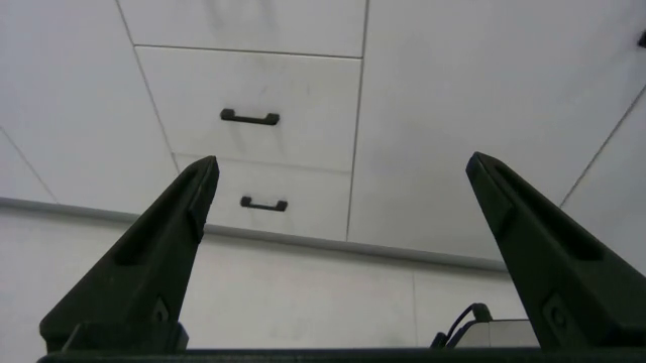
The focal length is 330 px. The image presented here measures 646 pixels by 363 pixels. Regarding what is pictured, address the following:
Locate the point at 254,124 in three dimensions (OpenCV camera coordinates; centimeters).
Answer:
(-12.1, -10.8, 58.9)

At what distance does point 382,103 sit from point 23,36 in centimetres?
60.8

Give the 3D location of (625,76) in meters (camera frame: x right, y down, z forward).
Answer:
(0.420, -0.150, 0.454)

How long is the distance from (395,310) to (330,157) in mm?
391

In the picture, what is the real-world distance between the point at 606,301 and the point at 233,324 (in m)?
0.767

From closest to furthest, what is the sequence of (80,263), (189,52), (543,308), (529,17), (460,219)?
(543,308) < (529,17) < (189,52) < (460,219) < (80,263)

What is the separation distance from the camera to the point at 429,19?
17.41 inches

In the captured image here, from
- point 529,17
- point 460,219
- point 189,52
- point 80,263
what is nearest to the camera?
point 529,17

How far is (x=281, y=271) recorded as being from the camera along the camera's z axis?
0.810 m

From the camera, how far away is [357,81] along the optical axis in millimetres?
512

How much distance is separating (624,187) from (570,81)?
24.9cm

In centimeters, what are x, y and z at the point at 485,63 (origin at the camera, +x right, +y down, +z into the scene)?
(23.1, -17.3, 46.7)

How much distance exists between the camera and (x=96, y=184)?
75.9 centimetres

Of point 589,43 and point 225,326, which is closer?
point 589,43

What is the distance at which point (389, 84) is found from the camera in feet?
1.664

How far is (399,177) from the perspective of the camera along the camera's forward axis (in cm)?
62.0

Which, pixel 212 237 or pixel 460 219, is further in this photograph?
pixel 212 237

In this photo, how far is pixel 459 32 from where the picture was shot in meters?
0.447

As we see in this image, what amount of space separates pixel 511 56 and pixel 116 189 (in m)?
0.821

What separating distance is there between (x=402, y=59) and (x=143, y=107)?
46.1 centimetres

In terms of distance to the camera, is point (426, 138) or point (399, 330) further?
point (399, 330)

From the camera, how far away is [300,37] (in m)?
0.482

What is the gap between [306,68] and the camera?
50.9 centimetres
